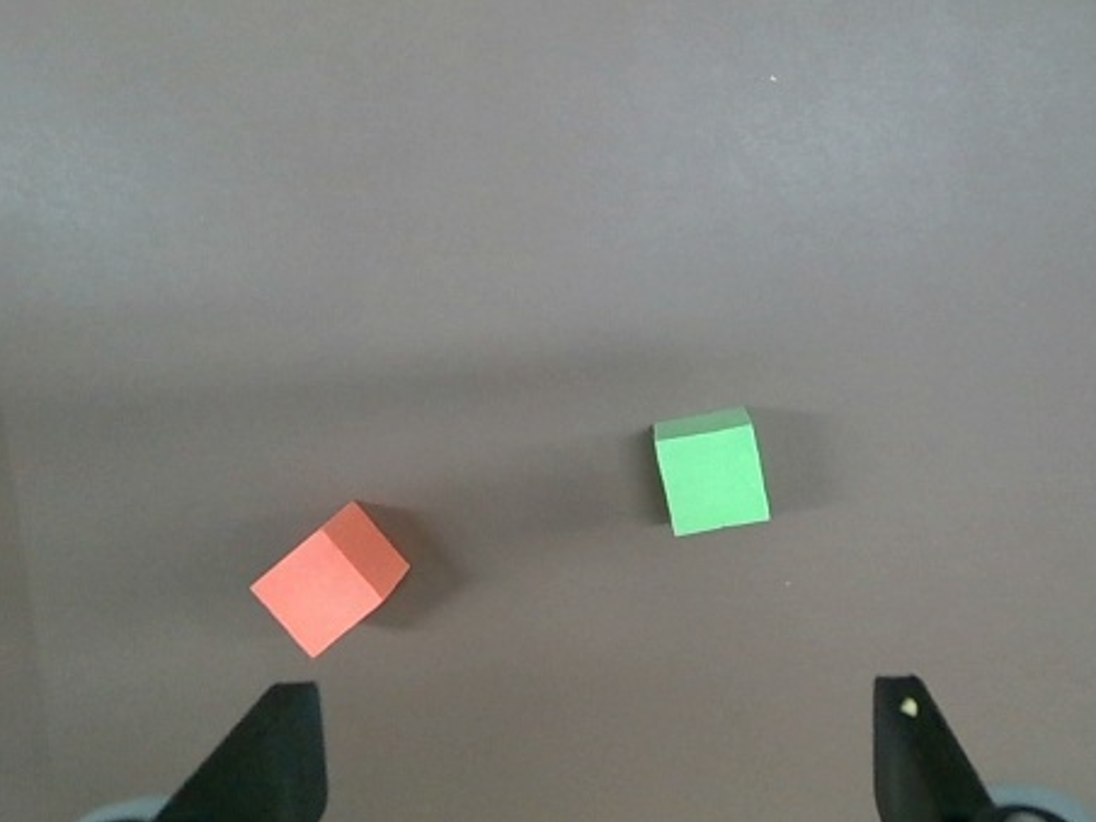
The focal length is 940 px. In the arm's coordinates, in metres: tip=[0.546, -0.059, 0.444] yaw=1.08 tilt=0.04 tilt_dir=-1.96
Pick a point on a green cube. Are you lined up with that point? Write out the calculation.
Green cube: at (709, 474)
Spot straight below the gripper: (669, 359)
Gap right in the image ≈ 0.024 m
Gap up in the image ≈ -0.061 m
Image right, in the arm's axes = (cos(yaw), sin(yaw)) = (cos(1.08), sin(1.08)) = (0.471, 0.882)
Image up, in the arm's axes = (-sin(yaw), cos(yaw)) = (-0.882, 0.471)
Move = gap right × image right + gap up × image up = 0.024 × (0.471, 0.882) + (-0.061) × (-0.882, 0.471) = (0.065, -0.008) m
New position = tip + move = (0.546, -0.059) + (0.065, -0.008) = (0.611, -0.067) m
Distance to move = √(0.065² + (-0.008)²) = 0.065 m
Lined up (within 0.02 m)? 0.065 ≥ 0.02, so no
